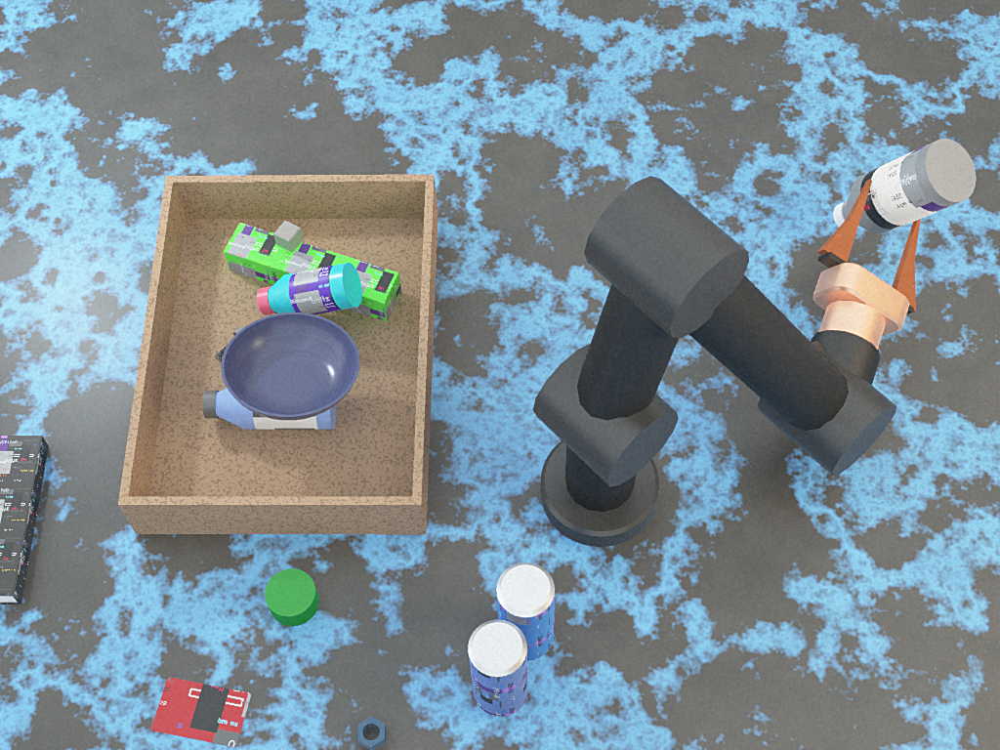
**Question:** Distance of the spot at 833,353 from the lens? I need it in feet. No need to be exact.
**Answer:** ~5 ft.

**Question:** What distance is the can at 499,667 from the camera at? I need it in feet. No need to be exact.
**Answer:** ~4 ft.

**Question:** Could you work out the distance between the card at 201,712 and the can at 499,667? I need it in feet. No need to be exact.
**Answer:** ~1 ft.

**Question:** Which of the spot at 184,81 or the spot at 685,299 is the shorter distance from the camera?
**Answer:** The spot at 685,299.

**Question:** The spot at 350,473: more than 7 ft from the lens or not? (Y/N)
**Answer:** N.

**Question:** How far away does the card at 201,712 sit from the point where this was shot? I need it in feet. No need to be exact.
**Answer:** ~5 ft.

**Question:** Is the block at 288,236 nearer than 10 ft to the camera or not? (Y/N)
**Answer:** Y.

